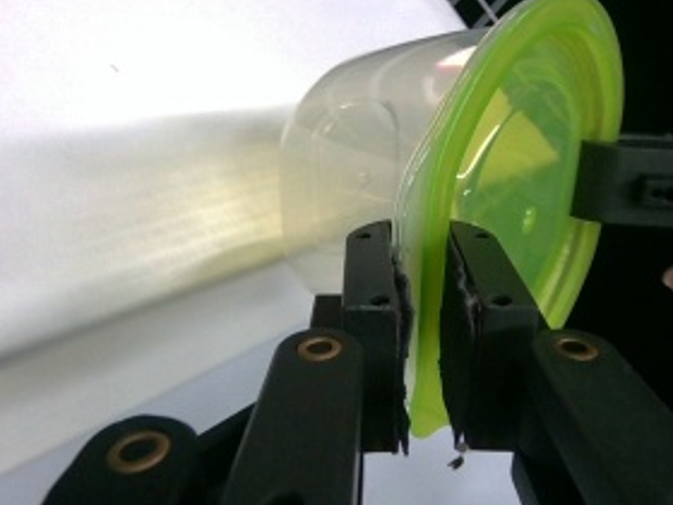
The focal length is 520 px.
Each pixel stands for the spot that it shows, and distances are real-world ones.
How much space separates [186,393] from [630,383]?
31.4 centimetres

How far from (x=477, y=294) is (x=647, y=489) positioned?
1.38 inches

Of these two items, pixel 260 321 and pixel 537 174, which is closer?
pixel 537 174

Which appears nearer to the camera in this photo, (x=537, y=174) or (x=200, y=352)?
(x=537, y=174)

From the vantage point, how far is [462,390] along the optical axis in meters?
0.079

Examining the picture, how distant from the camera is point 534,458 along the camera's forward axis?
7.1cm

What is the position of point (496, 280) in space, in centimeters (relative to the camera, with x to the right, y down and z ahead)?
(2.5, 0.4, 7.9)

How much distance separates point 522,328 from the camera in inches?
2.81

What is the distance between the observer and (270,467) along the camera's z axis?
0.052 m

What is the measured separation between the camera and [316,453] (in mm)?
54

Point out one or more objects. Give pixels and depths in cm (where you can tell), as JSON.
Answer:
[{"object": "clear smooth plastic tub", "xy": [352, 155]}, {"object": "glossy translucent green plastic lid", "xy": [513, 167], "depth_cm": 16.2}]

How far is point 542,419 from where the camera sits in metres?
0.063

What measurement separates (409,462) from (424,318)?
0.334 m

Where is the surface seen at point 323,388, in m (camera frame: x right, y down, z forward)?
(-0.001, 0.016, 0.063)

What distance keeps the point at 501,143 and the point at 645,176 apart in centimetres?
4.9

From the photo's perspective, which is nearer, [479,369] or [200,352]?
[479,369]

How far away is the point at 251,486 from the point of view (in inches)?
1.99

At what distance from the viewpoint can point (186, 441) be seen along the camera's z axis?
0.059 metres
